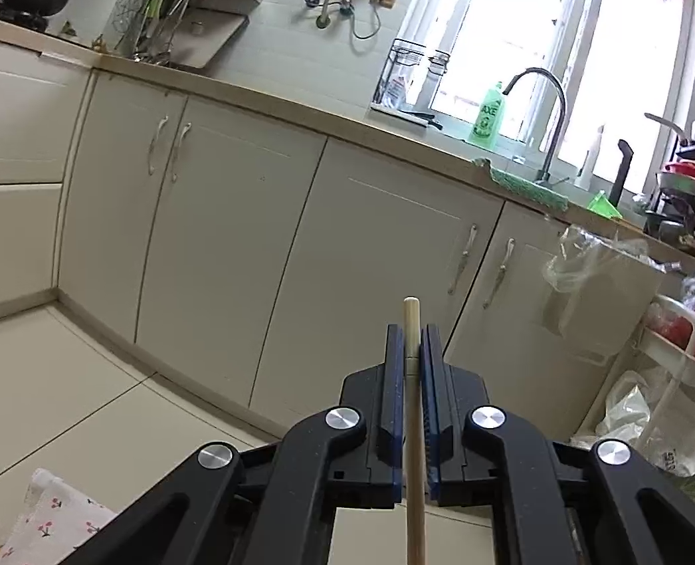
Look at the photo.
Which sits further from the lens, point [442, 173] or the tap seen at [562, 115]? the tap seen at [562, 115]
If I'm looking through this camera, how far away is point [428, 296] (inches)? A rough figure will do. 32 inches
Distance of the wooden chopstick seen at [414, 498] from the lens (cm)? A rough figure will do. 11 centimetres
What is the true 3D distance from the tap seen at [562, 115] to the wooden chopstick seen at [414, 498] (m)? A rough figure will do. 1.23 metres
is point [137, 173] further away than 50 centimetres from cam yes
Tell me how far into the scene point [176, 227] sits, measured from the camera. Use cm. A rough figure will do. 91 centimetres
